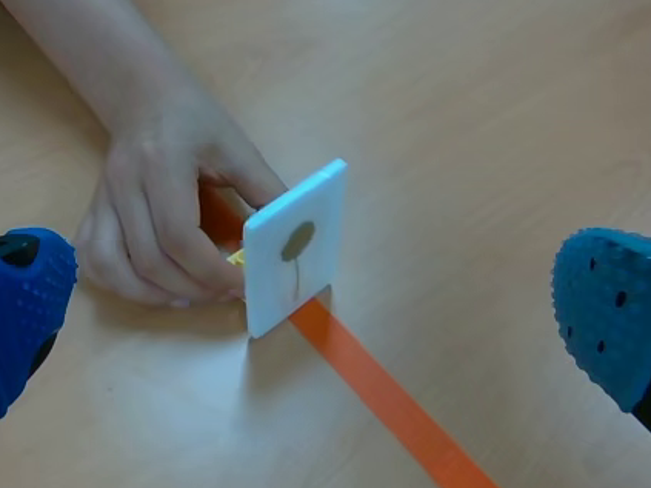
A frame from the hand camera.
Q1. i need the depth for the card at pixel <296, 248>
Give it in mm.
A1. 280mm, roughly.

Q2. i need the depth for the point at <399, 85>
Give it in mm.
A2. 443mm, roughly.

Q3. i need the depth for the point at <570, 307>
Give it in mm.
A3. 109mm, roughly.

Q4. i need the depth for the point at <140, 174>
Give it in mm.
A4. 290mm, roughly.

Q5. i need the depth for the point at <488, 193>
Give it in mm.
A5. 385mm, roughly.

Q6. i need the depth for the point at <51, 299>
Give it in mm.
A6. 98mm, roughly.

